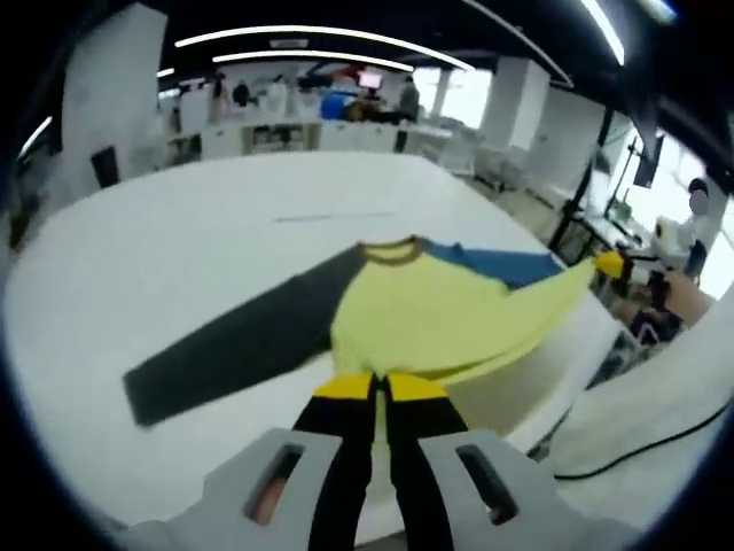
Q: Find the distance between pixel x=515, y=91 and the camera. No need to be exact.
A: It's 2.8 m away.
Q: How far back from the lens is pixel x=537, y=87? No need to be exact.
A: Pixel x=537, y=87 sits about 2.6 m away.
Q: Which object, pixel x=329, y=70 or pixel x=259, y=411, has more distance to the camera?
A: Pixel x=329, y=70 is further.
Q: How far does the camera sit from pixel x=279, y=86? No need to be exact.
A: Roughly 4.1 m.
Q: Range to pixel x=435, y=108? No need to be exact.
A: About 5.5 m from the camera.
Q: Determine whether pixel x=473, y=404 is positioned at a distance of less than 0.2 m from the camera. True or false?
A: False.
